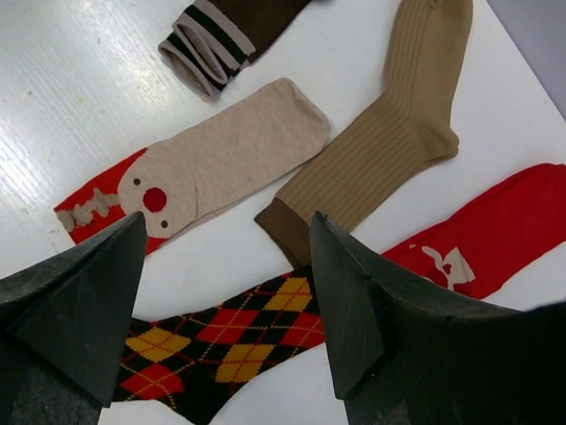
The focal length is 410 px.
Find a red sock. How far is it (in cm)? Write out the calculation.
Location: (472, 252)
Opposite edges: (469, 202), (513, 274)
Size in the image = √((513 - 469)² + (274 - 202)²) = 84 px
True size ≈ 8.5 cm
Depth = focal length × true size / size in the image = 410 × 8.5 / 84 = 41.5 cm
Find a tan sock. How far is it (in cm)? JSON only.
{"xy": [401, 135], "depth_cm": 39.3}
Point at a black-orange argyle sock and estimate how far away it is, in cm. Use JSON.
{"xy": [187, 361], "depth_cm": 36.4}
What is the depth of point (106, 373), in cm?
11.0
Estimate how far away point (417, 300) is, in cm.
7.4
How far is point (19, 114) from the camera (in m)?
0.356
